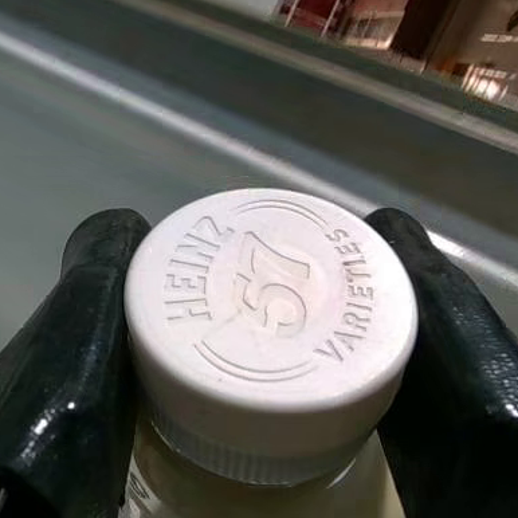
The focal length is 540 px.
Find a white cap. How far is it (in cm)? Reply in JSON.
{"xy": [273, 310], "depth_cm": 6.7}
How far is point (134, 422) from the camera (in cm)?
7.1
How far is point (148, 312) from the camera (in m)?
0.066
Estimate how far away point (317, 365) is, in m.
0.062
